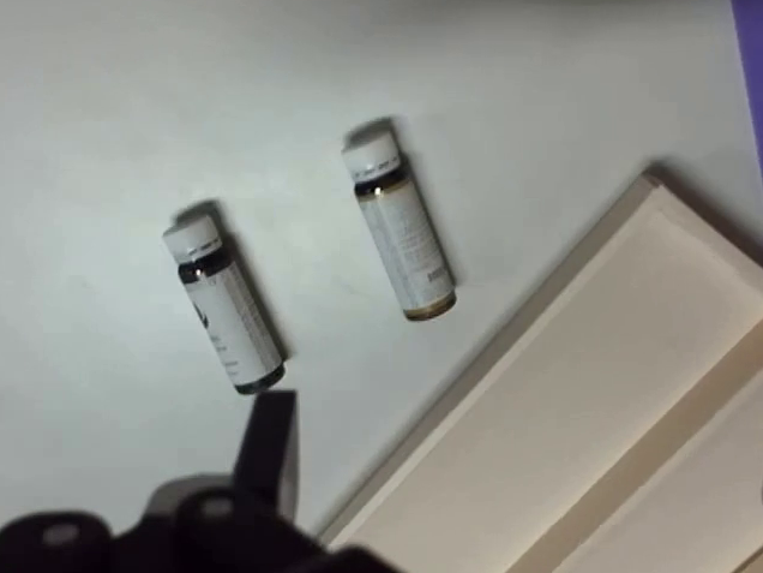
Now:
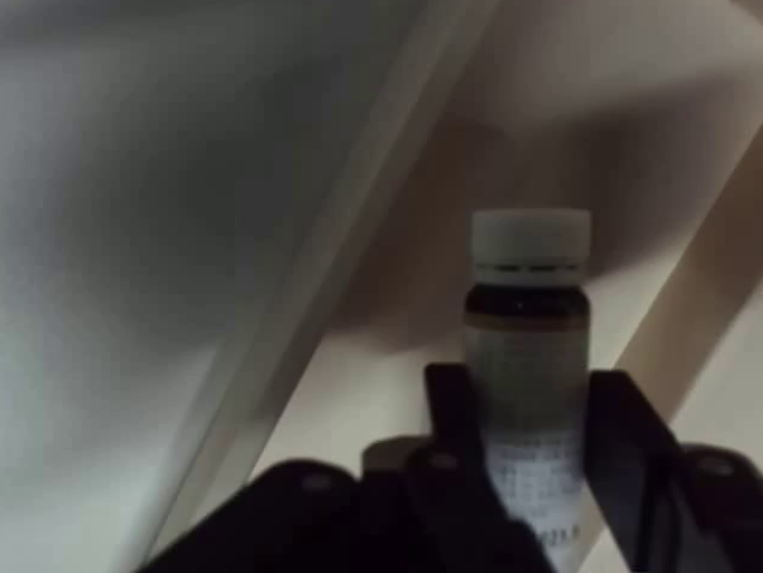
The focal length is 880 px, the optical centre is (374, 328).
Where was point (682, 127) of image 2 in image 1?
[703, 327]
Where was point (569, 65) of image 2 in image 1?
[647, 286]
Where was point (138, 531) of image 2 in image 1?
[385, 453]
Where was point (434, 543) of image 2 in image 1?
on the gripper
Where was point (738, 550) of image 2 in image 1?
on the gripper
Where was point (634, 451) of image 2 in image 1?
on the gripper
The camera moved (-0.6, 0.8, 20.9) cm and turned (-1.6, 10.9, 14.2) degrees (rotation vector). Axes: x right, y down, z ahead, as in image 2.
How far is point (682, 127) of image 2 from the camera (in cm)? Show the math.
In image 1: (703, 327)
Lens distortion: small
Corrected for the turn = (703, 327) rotated by (1.6, -10.9, -14.2) degrees = (512, 246)
Disparity in x = 512 - 682 = -170 px
Pixels from centre = 512 - 374 = 138 px
Depth = (focal length * move right - pixels from centre * move ahead) / disparity = (880 * (-0.6) - 138 * 20.9) / (-170) = (-528 - 2884.2) / (-170) = -3412.2 / (-170) = 20.1 cm
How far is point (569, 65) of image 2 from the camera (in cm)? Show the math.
In image 1: (647, 286)
Lens distortion: small
Corrected for the turn = (647, 286) rotated by (1.6, -10.9, -14.2) degrees = (453, 220)
Disparity in y = 220 - 65 = 155 px
Pixels from centre = 220 - 328 = -108 px
Depth = (focal length * move down - pixels from centre * move ahead) / disparity = (880 * 0.8 - (-108) * 20.9) / 155 = (704 - (-2257.2)) / 155 = 2961.2 / 155 = 19.1 cm
